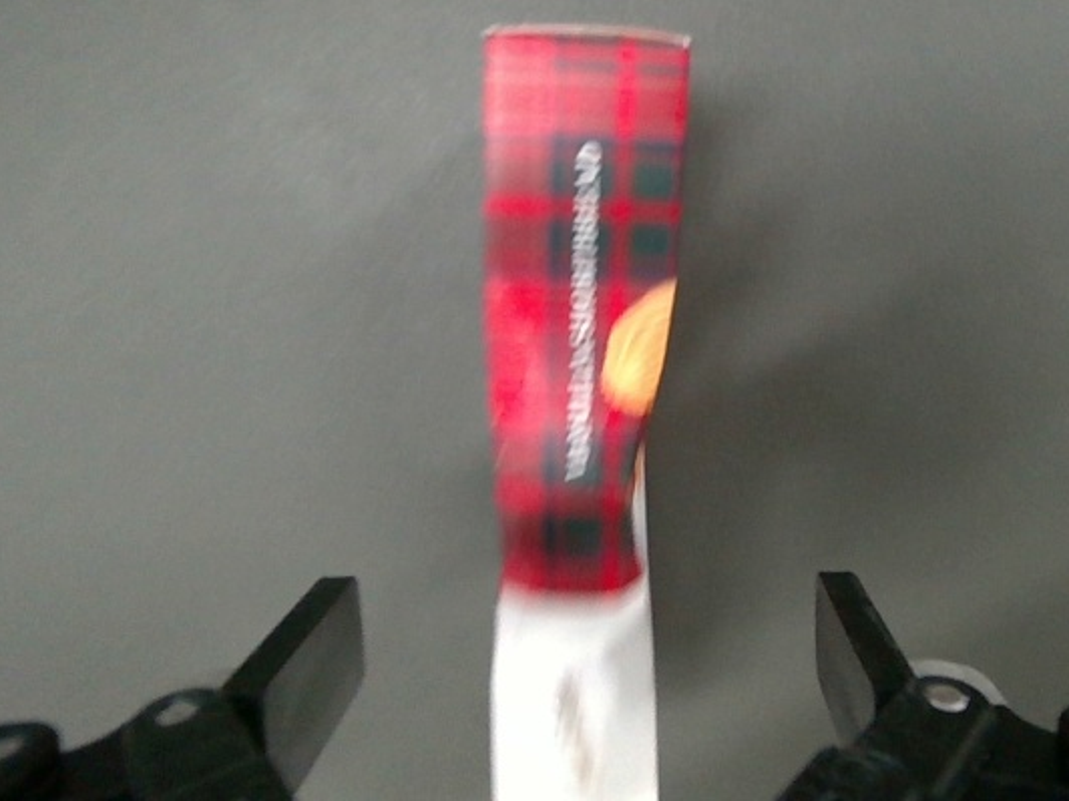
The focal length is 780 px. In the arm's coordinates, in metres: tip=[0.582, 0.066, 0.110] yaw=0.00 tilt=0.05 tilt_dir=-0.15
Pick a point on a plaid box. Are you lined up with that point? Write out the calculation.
Plaid box: at (583, 103)
Where the gripper would land: (583, 562)
Error right in the picture: about 0.002 m
Error up in the picture: about 0.097 m
Picture right, in the arm's axes = (cos(yaw), sin(yaw)) = (cos(0.00), sin(0.00)) = (1.000, 0.000)
Picture up, in the arm's axes = (-sin(yaw), cos(yaw)) = (0.000, 1.000)
Move = error right * picture right + error up * picture up = 0.002 * (1.000, 0.000) + 0.097 * (0.000, 1.000) = (0.002, 0.097) m
New position = tip + move = (0.582, 0.066) + (0.002, 0.097) = (0.584, 0.163) m
Distance to move = sqrt(0.002^2 + 0.097^2) = 0.097 m
Lined up (within 0.02 m)? 0.097 >= 0.02, so no
